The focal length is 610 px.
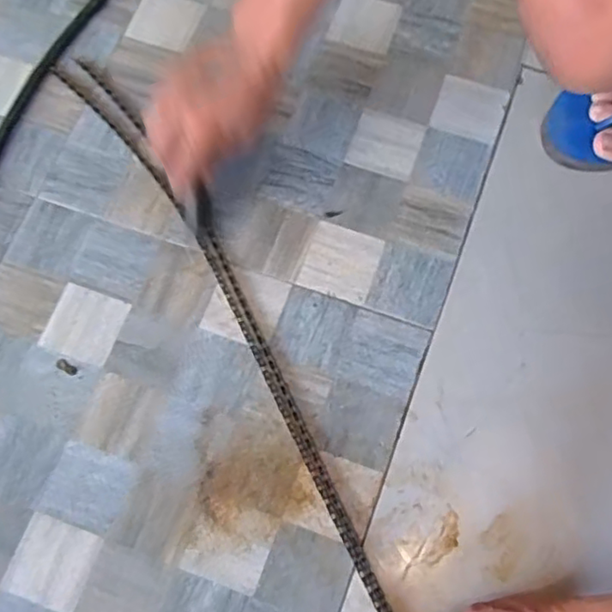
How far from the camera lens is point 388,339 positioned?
1.804 feet

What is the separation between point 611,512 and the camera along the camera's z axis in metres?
0.490

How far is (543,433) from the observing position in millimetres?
519

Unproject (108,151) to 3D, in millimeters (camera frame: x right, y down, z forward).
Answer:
(-194, -150, 622)

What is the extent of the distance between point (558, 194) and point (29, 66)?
545 millimetres

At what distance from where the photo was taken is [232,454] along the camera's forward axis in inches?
20.23

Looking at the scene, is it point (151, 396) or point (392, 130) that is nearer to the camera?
point (151, 396)

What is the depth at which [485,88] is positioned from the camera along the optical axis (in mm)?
639

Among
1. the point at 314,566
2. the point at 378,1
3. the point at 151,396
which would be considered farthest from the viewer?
the point at 378,1

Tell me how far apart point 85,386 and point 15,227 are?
6.90 inches

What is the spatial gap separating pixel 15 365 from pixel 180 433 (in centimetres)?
16.4

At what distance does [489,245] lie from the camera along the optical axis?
1.898 ft

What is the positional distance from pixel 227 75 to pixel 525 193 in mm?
296

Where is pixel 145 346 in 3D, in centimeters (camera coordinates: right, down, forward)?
(-14.4, 3.7, 54.9)

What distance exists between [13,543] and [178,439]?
15.7 centimetres

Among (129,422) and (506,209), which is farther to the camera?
(506,209)

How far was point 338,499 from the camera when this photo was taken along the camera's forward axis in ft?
1.627

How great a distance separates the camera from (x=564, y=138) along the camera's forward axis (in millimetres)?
590

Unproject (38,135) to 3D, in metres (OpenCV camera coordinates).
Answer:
(-0.264, -0.166, 0.625)

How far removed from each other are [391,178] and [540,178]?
0.142 m

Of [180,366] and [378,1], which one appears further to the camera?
[378,1]

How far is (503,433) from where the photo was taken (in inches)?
20.44

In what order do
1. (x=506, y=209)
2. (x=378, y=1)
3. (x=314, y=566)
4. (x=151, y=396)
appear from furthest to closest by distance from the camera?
(x=378, y=1)
(x=506, y=209)
(x=151, y=396)
(x=314, y=566)
